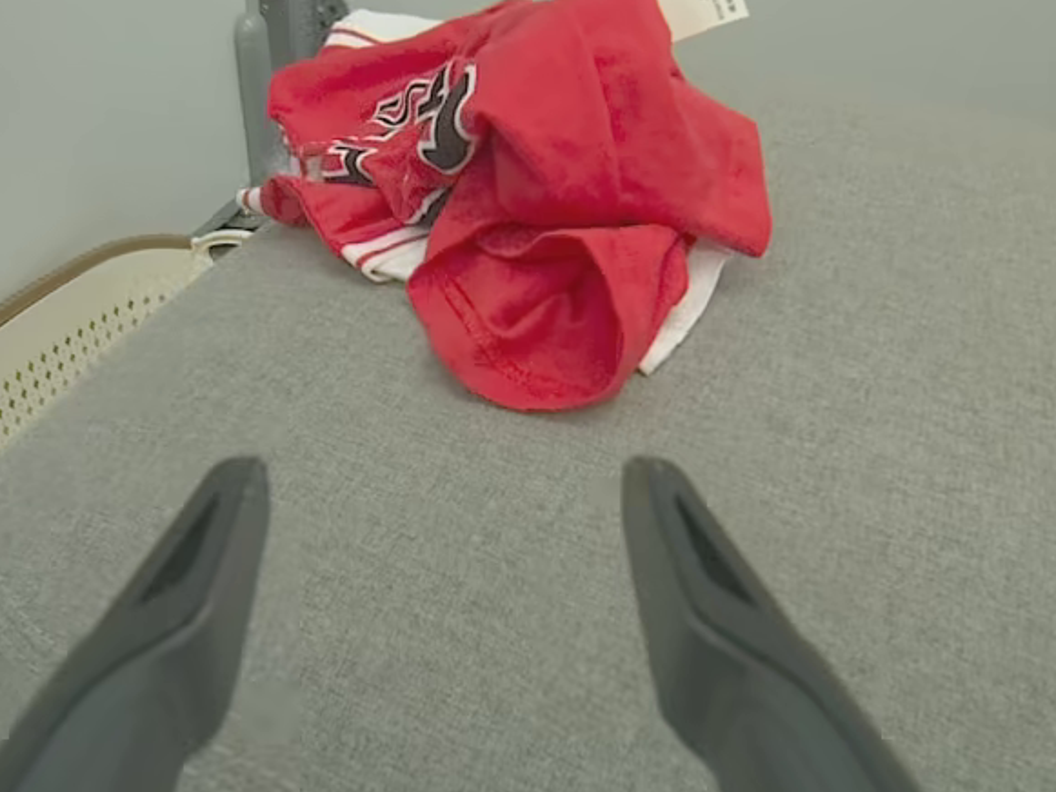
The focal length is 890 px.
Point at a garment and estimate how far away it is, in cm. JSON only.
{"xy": [517, 175], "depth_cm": 28.4}
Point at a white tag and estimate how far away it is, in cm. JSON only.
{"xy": [702, 2], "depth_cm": 30.5}
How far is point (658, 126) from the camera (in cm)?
28.0
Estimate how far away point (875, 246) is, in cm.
33.3
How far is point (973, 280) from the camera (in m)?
0.317
